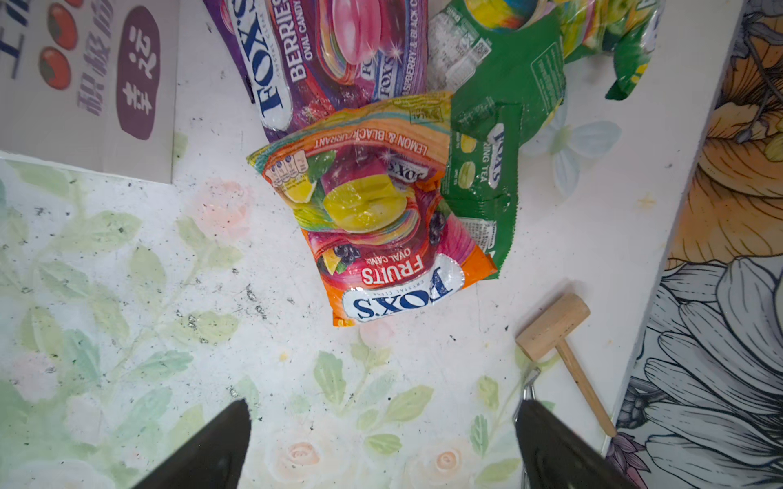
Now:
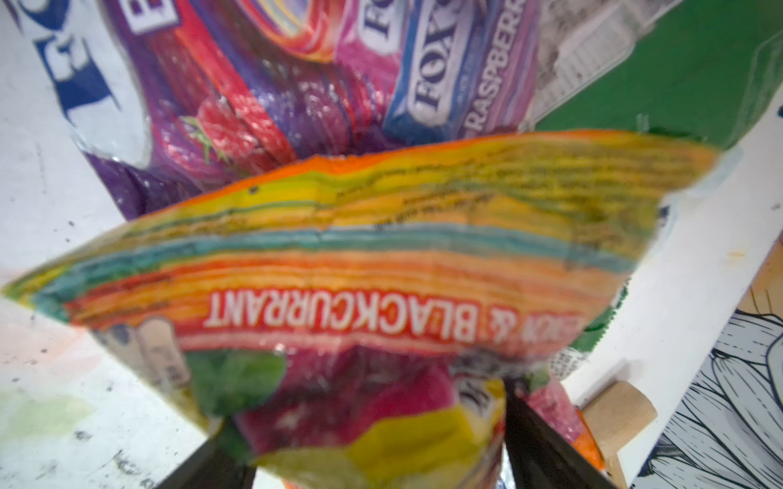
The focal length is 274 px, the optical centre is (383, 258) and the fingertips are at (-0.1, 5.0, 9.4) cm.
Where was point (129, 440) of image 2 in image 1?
[254, 278]
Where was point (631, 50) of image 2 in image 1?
[474, 71]
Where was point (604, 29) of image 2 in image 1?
[463, 65]
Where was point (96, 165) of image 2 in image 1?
[266, 132]
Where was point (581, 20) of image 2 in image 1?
[454, 63]
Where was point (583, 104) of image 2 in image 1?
[459, 95]
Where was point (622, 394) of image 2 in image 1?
[563, 298]
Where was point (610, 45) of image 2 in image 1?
[466, 71]
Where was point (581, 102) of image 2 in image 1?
[458, 94]
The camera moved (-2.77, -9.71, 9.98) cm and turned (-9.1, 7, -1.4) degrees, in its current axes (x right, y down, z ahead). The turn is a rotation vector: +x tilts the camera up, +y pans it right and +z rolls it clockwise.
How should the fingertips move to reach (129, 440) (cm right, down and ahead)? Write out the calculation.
Match in image 1: (254, 278)
Lens distortion: small
Corrected for the turn = (254, 278) rotated by (9.1, -7, 1.4) degrees = (210, 230)
Disparity in y = 230 − 440 = -210 px
Pixels from centre = 230 − 258 = -28 px
Depth = (focal length × move down − pixels from centre × move ahead) / disparity = (274 × (-9.71) − (-28) × 9.98) / (-210) = (-2660.54 − (-279.44)) / (-210) = -2381.1 / (-210) = 11.3 cm
Right of the camera ≈ -10.5 cm
Down from the camera ≈ 7.0 cm
From the fingertips = (right, down, depth) − fingertips = (-10.5, 7.0, 11.3) − (-0.1, 5.0, 9.4) = (-10.4, 2.0, 1.9) cm
Between the fingers? no
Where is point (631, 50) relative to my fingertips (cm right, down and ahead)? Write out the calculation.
Match in image 1: (474, 71)
Lens distortion: small
Corrected for the turn = (474, 71) rotated by (9.1, -7, 1.4) degrees = (453, 10)
Disparity in x = 453 − 631 = -178 px
Pixels from centre = 453 − 383 = 70 px
Depth = (focal length × move right − pixels from centre × move ahead) / disparity = (274 × (-2.77) − 70 × 9.98) / (-178) = (-758.98 − 698.6) / (-178) = -1457.58 / (-178) = 8.2 cm
Right of the camera ≈ 7.4 cm
Down from the camera ≈ -5.8 cm
From the fingertips = (right, down, depth) − fingertips = (7.4, -5.8, 8.2) − (-0.1, 5.0, 9.4) = (7.5, -10.8, -1.2) cm
Between the fingers? no
